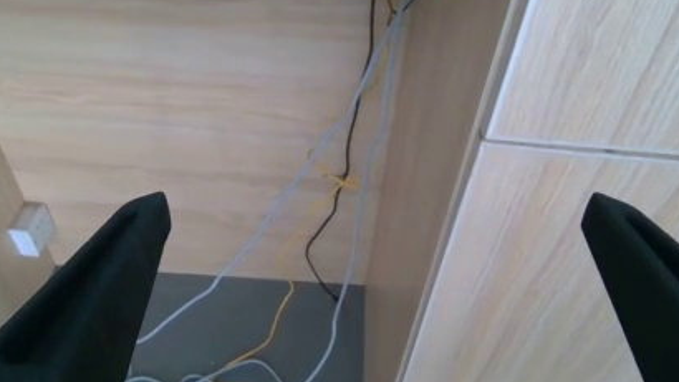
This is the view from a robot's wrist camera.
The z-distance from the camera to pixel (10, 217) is 1.096m.
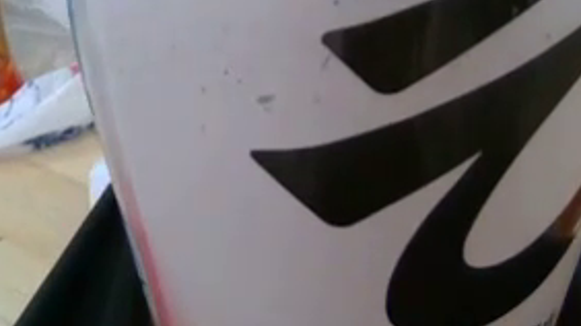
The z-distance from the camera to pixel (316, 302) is 0.072m.
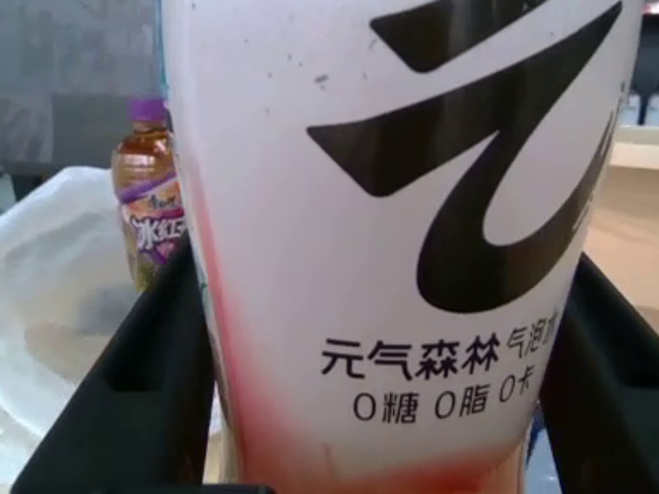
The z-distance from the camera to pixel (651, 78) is 1.799m.
